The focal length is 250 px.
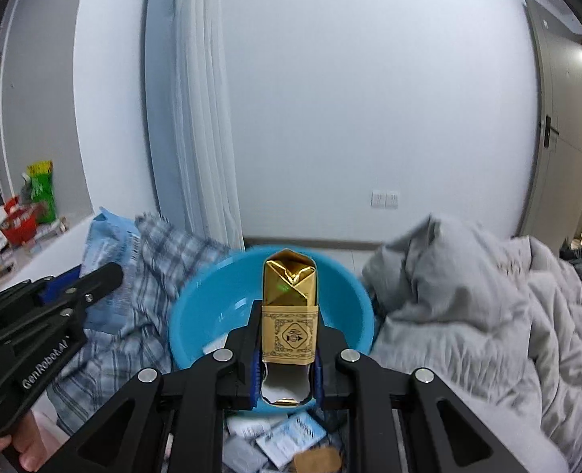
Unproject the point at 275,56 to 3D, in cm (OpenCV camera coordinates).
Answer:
(-7.1, -94.4, 105.0)

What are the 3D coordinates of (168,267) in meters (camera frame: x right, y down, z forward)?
(-0.294, 0.072, 0.541)

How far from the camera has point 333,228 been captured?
59.07 inches

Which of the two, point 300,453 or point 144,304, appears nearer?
point 300,453

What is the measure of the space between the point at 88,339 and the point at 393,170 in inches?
57.35

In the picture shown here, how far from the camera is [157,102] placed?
66.3 cm

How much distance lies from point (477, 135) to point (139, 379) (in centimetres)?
168.0

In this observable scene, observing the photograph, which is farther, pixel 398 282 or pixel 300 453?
pixel 398 282

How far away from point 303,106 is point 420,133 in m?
0.661

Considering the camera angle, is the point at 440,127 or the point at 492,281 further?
the point at 440,127

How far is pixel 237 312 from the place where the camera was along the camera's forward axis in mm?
494

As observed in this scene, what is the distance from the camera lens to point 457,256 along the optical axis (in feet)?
0.978

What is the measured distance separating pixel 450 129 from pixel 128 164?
156.1 centimetres

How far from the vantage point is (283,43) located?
100.6cm

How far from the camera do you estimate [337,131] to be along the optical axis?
1.220m

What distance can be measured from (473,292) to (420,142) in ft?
3.899

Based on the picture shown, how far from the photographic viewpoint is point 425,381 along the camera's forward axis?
62 millimetres

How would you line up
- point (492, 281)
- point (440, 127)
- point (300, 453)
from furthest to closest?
1. point (440, 127)
2. point (492, 281)
3. point (300, 453)

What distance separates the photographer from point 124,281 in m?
0.148

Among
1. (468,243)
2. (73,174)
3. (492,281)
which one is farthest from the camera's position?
(73,174)

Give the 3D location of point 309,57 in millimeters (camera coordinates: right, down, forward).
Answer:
(104, -927, 1035)

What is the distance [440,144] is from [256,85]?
106.5 centimetres

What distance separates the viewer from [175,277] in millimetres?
534
